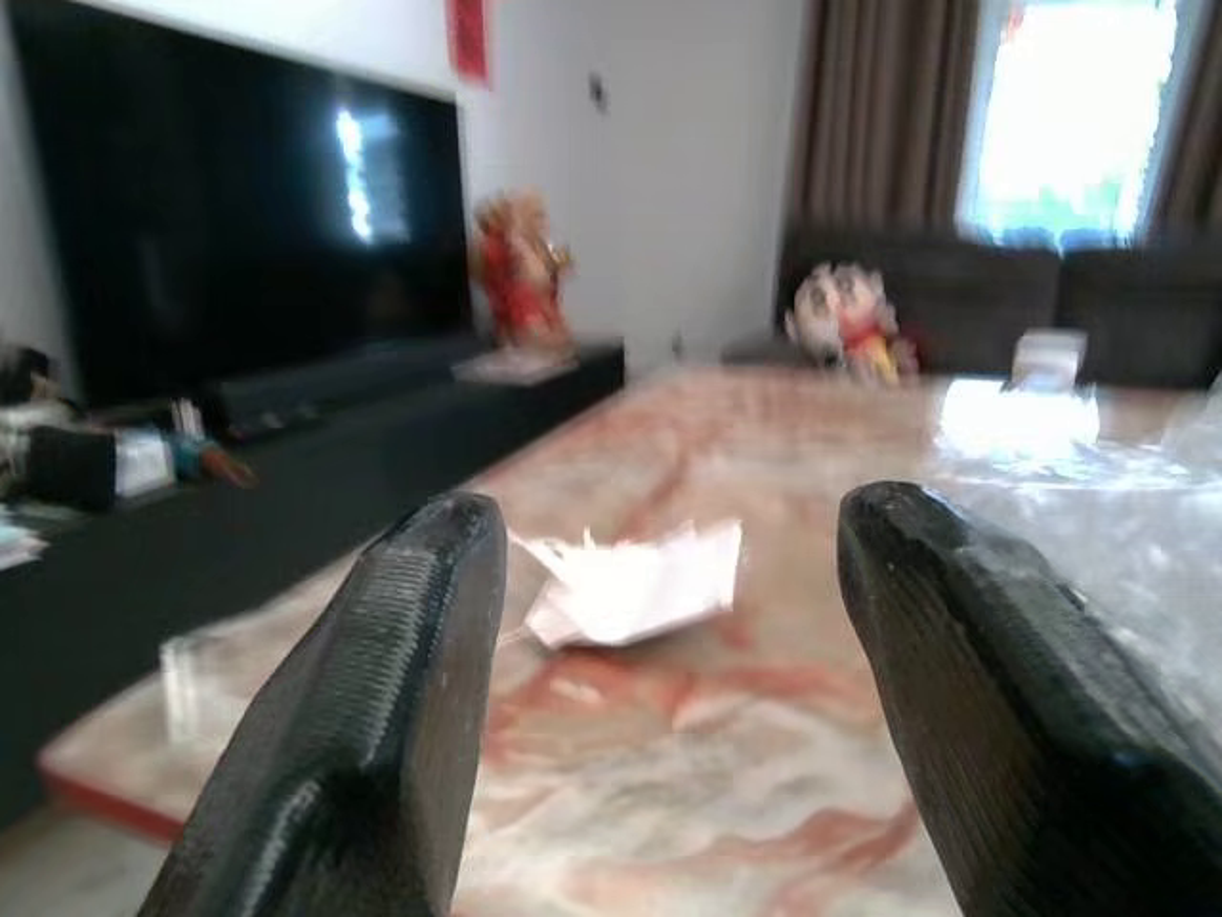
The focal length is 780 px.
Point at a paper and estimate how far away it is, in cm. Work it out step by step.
Position in the image: (631, 579)
Opposite edges: (540, 591), (735, 579)
Size in pixels = √((735 − 540)² + (591 − 579)²) = 195 px
Real size ≈ 9.8 cm
Depth = focal length × real size / size in pixels = 780 × 9.8 / 195 = 39.2 cm
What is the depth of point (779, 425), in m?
0.776
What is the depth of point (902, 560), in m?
0.081
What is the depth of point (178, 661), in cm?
34.7
